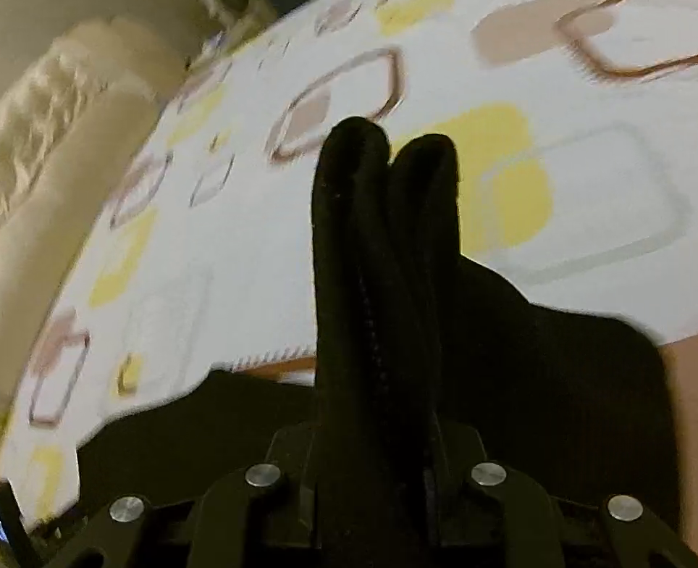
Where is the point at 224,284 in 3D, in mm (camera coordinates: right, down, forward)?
(-162, 1, 561)

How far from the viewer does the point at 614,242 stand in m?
0.282

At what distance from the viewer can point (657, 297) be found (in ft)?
0.792

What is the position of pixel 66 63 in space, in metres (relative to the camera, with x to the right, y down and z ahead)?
(-1.134, -0.858, 1.345)

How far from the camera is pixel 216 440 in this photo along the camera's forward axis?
14.56 inches

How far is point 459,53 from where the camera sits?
559mm

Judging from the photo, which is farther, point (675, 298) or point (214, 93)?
point (214, 93)

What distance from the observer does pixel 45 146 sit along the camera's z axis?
120.4cm

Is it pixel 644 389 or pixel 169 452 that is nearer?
pixel 644 389

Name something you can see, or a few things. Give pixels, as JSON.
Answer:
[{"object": "black pants", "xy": [559, 346]}]

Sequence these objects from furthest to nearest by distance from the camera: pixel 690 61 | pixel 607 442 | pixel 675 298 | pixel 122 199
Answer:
pixel 122 199
pixel 690 61
pixel 675 298
pixel 607 442

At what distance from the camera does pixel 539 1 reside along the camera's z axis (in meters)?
0.529

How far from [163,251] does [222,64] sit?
3.743 feet

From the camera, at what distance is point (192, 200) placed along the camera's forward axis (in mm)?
816

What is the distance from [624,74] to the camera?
0.354m

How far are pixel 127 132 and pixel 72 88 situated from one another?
31.0 centimetres

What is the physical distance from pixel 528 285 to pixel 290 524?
281 mm

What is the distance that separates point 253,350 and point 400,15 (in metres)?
0.734
